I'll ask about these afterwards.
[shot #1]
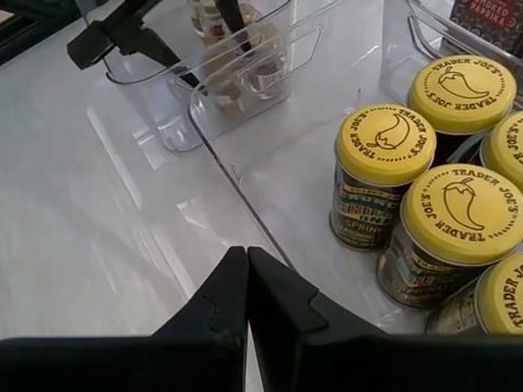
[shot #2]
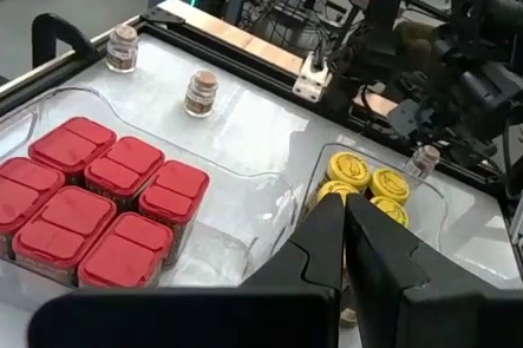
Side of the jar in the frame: left.
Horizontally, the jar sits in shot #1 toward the right.
